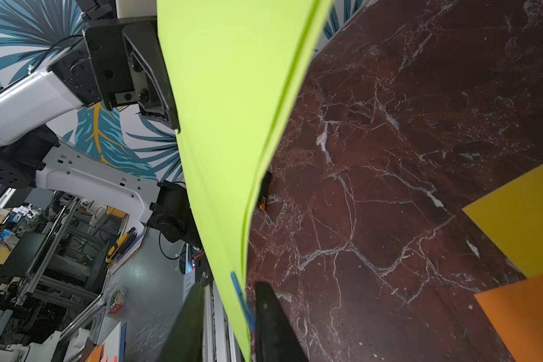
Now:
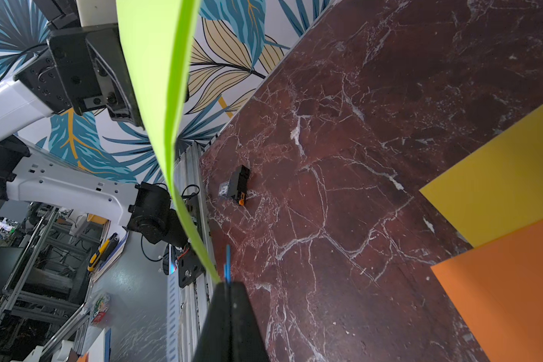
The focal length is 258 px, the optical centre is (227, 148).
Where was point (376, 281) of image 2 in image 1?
[409, 304]
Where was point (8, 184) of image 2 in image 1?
[38, 172]
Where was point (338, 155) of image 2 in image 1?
[369, 165]
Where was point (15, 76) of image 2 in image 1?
[48, 67]
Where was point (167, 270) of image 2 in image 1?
[184, 269]
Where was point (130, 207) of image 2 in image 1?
[151, 205]
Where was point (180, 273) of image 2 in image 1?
[197, 273]
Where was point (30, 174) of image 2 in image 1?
[59, 164]
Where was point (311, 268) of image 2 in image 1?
[336, 282]
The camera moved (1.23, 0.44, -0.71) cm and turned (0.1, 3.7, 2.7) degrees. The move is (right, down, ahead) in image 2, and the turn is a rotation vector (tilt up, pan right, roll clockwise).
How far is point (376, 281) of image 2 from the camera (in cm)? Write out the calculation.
Match in image 1: (409, 304)
Lens distortion: small, but non-square pixels can throw off triangulation
Depth ≈ 26.9 cm
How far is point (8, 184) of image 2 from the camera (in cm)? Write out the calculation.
Match in image 1: (38, 172)
Lens distortion: small
With the camera's turn undone = (38, 172) rotated by (-0.1, -3.7, -2.7) degrees = (13, 183)
Disparity in x = 13 - 8 = 5 px, too small to triangulate
Depth ≈ 39.9 cm
